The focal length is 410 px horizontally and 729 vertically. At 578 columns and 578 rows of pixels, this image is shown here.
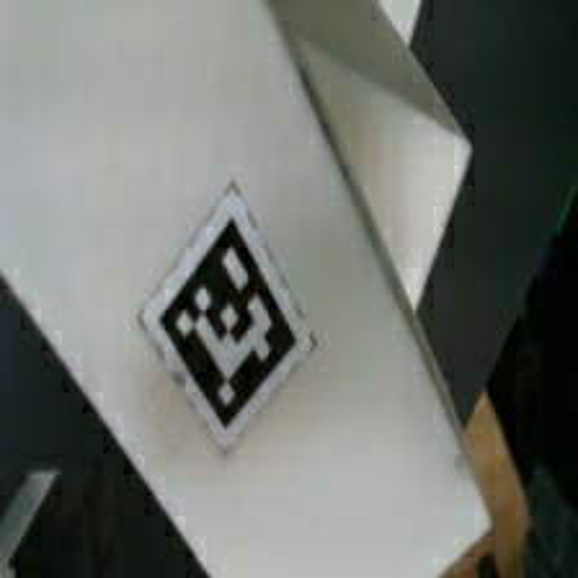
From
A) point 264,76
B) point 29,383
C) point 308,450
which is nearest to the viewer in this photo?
point 264,76

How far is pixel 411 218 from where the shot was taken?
123mm

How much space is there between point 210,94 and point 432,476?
6.7cm

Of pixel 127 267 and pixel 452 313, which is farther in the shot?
pixel 452 313

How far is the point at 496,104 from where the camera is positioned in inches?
10.20

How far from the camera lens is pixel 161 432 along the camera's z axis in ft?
0.289

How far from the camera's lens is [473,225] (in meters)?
0.284

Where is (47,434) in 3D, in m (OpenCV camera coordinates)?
(-0.183, 0.063, 0.306)

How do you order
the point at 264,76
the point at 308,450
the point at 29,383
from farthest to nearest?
the point at 29,383
the point at 308,450
the point at 264,76

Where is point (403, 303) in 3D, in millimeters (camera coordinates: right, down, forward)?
(23, 2, 84)

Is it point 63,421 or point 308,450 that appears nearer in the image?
point 308,450

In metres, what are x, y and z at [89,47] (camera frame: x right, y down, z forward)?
(-0.034, -0.022, 0.069)

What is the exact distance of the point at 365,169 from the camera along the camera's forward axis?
117 mm

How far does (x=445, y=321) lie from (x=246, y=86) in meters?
0.269

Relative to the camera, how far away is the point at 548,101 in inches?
10.32

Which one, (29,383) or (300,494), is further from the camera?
(29,383)

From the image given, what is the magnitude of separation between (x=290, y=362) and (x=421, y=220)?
0.194 ft

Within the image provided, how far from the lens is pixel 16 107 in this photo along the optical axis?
2.81 inches

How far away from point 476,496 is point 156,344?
0.074 metres

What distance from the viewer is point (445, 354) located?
1.042 ft

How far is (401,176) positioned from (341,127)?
2.0 centimetres

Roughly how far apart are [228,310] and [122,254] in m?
0.021

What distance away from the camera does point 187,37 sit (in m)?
0.069
